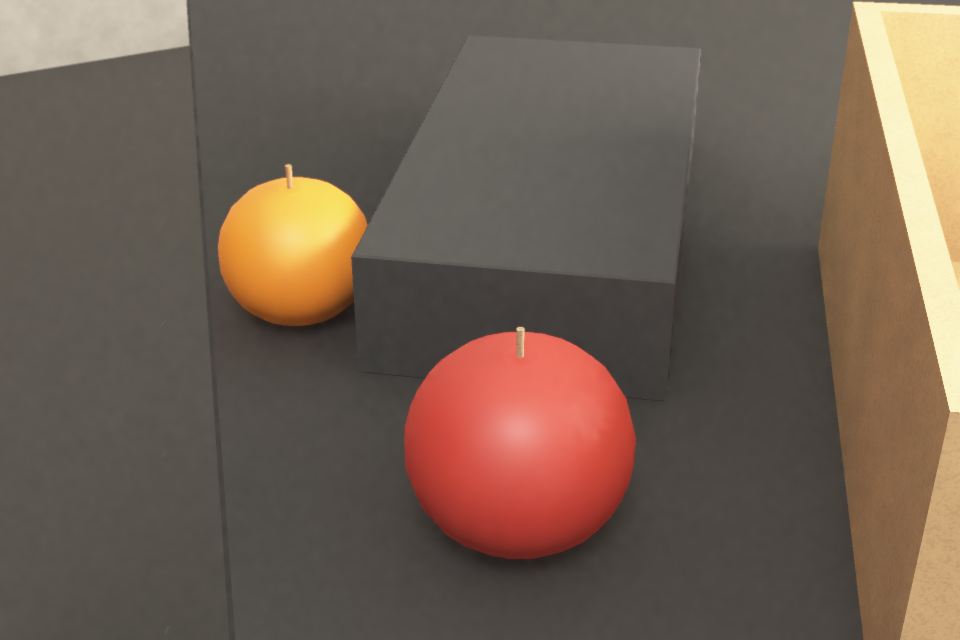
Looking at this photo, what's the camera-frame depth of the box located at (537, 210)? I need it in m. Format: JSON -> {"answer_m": 0.554}
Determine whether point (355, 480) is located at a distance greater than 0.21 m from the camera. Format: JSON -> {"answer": true}
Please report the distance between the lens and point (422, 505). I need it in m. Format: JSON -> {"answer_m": 0.445}
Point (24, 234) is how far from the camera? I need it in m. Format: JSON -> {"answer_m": 2.372}
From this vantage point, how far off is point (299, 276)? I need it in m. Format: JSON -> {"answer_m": 0.549}
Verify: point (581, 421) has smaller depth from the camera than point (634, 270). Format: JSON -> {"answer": true}
